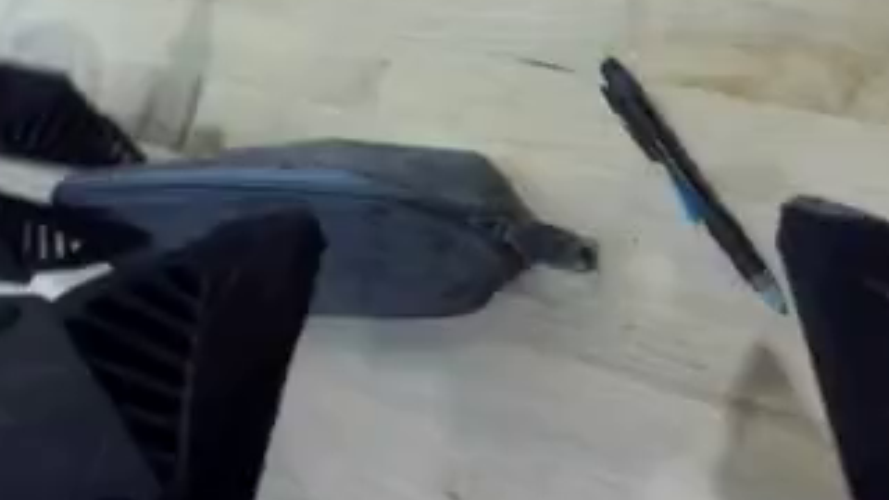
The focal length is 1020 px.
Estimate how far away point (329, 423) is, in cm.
50.3
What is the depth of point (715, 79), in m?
0.48
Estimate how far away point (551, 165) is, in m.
0.50
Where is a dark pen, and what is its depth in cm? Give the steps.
Position in the image: (626, 98)
Endpoints: (603, 65), (779, 312)
Size in pixels = √((779 − 603)² + (312 − 65)²) = 303 px
True size ≈ 14.3 cm
Distance = focal length × true size ÷ size in pixels = 1020 × 14.3 ÷ 303 = 48.1 cm
